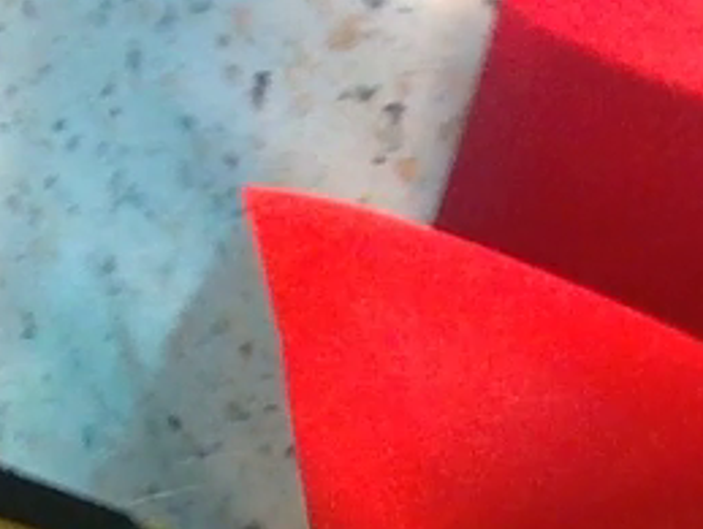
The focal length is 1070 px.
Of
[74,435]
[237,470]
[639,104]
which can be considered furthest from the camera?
[74,435]

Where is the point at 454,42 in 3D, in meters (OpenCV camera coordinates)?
(0.009, -0.019, 0.096)

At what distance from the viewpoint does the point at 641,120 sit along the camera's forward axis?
0.08 m

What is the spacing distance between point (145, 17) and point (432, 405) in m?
0.06

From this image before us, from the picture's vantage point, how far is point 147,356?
12.8cm

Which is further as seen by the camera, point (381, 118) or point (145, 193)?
point (145, 193)

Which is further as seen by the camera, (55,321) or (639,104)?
(55,321)

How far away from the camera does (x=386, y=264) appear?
0.10 meters

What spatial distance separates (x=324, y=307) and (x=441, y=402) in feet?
0.05

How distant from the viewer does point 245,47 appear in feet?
0.37

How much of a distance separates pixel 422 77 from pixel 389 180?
0.033 feet

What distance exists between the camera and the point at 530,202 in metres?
0.09

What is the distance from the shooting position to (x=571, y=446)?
8.5cm

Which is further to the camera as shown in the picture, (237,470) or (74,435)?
(74,435)

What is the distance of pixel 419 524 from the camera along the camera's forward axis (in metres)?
0.10

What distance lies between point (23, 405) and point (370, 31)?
76mm

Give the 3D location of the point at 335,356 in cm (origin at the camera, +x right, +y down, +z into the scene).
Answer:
(-0.1, 0.9, 10.5)

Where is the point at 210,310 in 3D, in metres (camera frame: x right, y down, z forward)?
(-0.015, 0.005, 0.120)

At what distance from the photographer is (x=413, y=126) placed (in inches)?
3.91

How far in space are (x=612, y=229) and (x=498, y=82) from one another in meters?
0.02

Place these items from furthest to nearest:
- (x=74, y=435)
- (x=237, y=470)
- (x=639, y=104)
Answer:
(x=74, y=435) > (x=237, y=470) > (x=639, y=104)

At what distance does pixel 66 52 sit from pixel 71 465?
5.1cm

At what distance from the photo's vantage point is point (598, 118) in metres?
0.09
